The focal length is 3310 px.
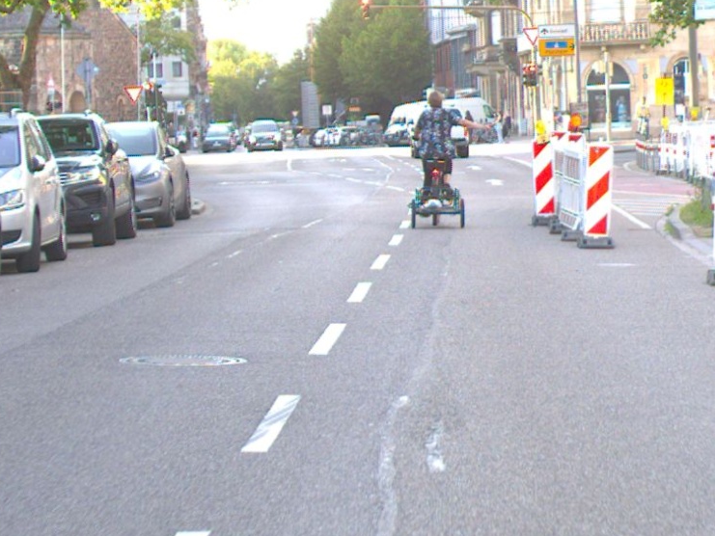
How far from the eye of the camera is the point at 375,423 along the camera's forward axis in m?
16.3

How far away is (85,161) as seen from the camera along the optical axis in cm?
3701

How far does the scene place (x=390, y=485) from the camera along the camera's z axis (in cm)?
1354

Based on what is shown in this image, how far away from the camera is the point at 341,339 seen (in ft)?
73.0

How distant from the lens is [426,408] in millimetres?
17163

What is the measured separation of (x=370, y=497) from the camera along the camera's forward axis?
13.1m

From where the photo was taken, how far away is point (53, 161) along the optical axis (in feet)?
113
